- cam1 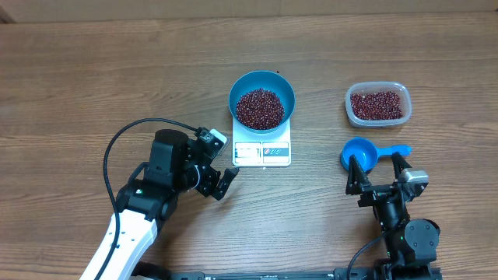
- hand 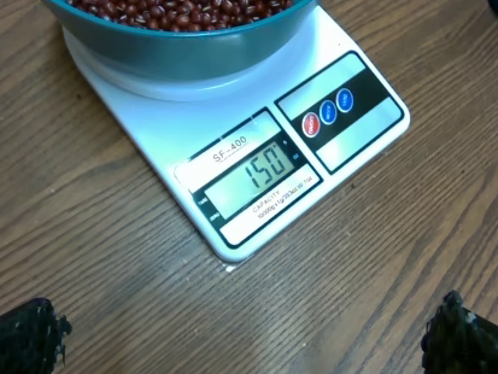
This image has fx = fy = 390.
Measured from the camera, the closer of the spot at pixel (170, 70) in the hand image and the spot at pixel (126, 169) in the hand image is the spot at pixel (170, 70) in the hand image.
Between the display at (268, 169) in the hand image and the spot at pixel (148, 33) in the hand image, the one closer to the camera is the spot at pixel (148, 33) in the hand image.
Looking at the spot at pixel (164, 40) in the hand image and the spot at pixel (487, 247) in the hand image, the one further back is the spot at pixel (487, 247) in the hand image.
